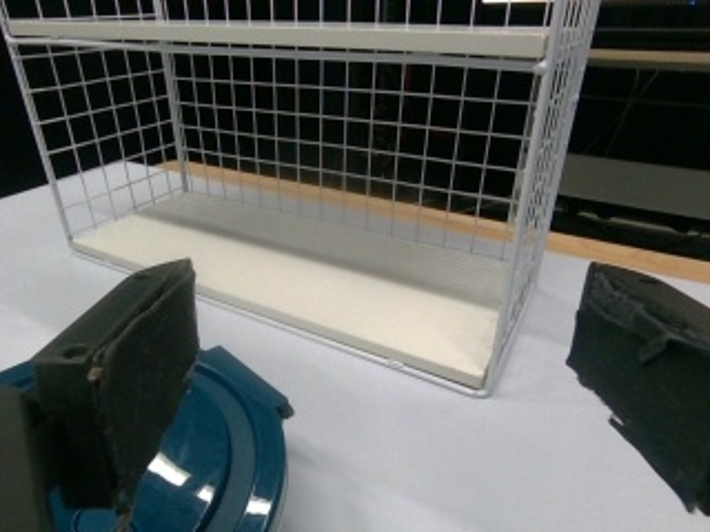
camera distance: pixel 600,326 less than pixel 353,249?
A. No
B. Yes
Answer: B
Estimate the camera's range to pixel 544,455.
A. 0.258 metres
B. 0.141 metres
Answer: A
Now find how far pixel 127,459 is from pixel 544,455.
A. 0.073 metres
B. 0.040 metres
C. 0.133 metres
D. 0.243 metres
Answer: D
Is the distance from the camera to pixel 160,218 smaller than the distance from the camera to pixel 393,262?
A. No
B. Yes
Answer: A
Pixel 127,459 is how far from the camera?
A. 0.040 metres
B. 0.068 metres
Answer: B
